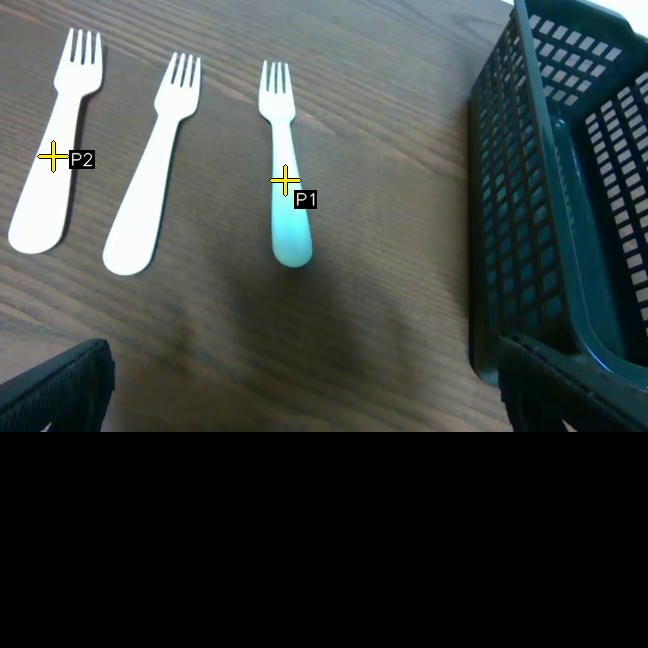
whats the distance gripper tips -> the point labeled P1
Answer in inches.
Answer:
Something like 6.4 inches.
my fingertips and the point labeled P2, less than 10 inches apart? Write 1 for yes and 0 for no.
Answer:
1
